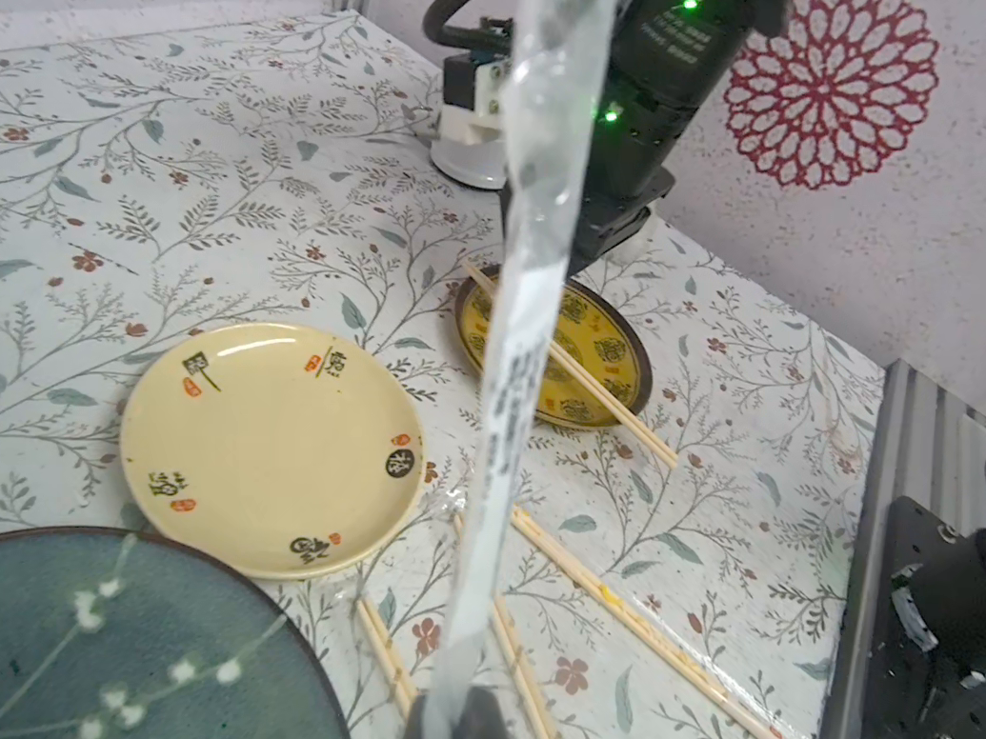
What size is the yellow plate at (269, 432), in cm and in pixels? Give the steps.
Actual span: about 14.5 cm
Edge pixels: (121, 451), (423, 451)
Span in the image = 423 - 121 = 302 px
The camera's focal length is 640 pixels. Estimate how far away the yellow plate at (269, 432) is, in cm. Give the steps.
Distance = focal length * actual span / span in the image = 640 * 14.5 / 302 = 30.7 cm
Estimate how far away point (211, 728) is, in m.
0.235
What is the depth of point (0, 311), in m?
0.340
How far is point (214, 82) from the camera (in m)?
0.564
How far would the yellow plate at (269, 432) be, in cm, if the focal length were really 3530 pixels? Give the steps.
Distance = focal length * actual span / span in the image = 3530 * 14.5 / 302 = 169.5 cm
